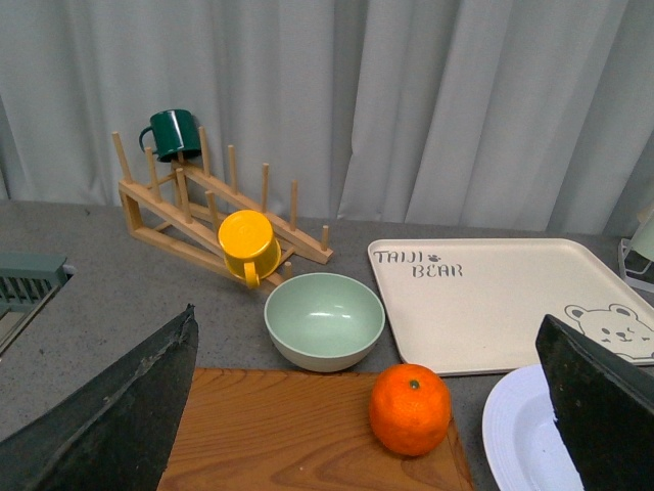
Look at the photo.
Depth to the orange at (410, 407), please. I'd estimate 34.1 cm.
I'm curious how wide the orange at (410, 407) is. It's about 7.2 cm across.
